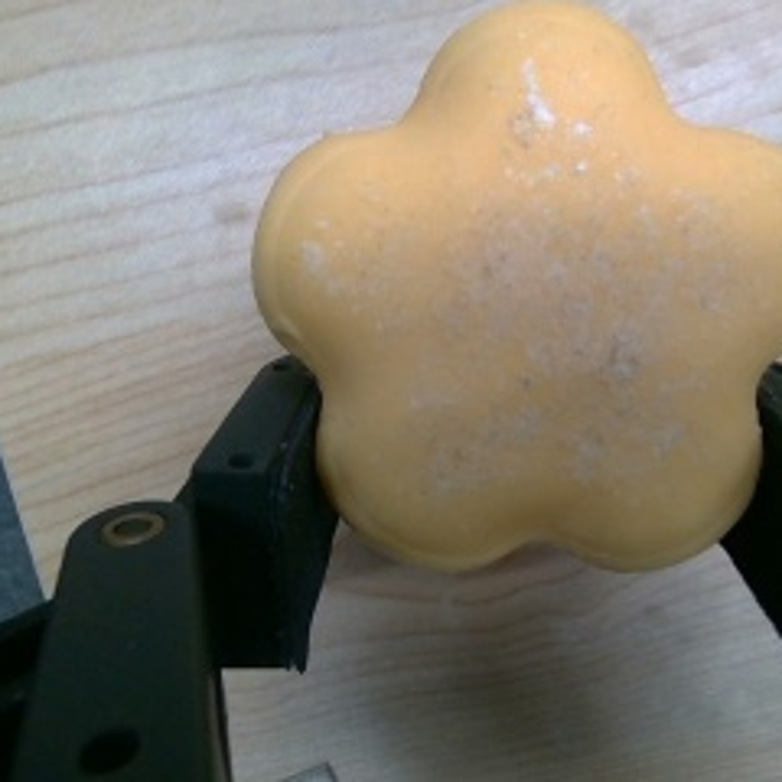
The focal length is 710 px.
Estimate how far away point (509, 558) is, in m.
0.119
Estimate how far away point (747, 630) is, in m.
0.120
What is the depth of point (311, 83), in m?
0.112
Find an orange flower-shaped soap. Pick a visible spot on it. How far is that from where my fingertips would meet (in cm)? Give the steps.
Where the fingertips would meet: pixel (510, 438), depth: about 11.4 cm
Orange flower-shaped soap: pixel (542, 255), depth: about 7.2 cm
Ahead = object depth - fingertip depth = 7.2 - 11.4 = -4.2 cm
Right of the fingertips: about 0.0 cm
Down from the fingertips: about -2.1 cm
Distance = sqrt(ahead^2 + right^2 + down^2) = sqrt((-4.2)^2 + 0.0^2 + (-2.1)^2) = 4.7 cm
